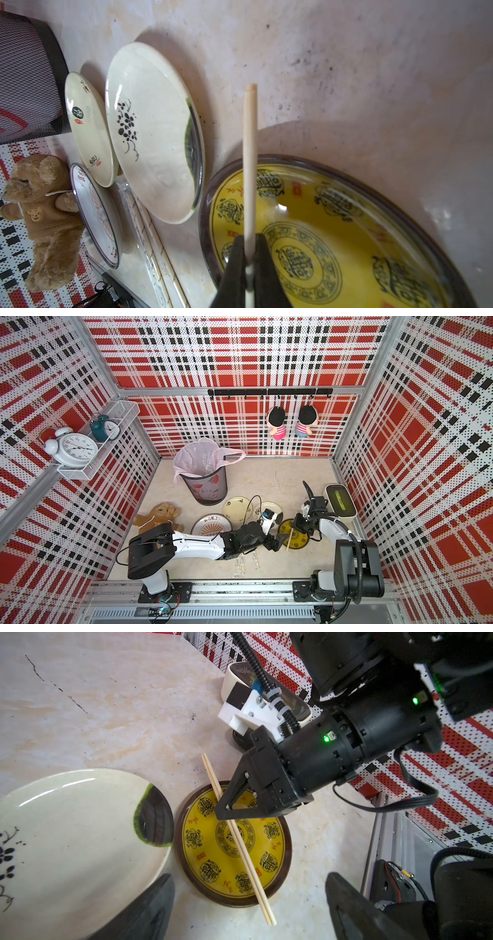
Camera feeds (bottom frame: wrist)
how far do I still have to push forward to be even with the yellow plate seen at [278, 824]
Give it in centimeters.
About 14.1 cm, forward only.
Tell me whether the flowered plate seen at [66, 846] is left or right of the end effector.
Left!
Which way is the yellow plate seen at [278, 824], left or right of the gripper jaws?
Right, no doubt.
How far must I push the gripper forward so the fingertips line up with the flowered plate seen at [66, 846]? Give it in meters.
Approximately 0.059 m.
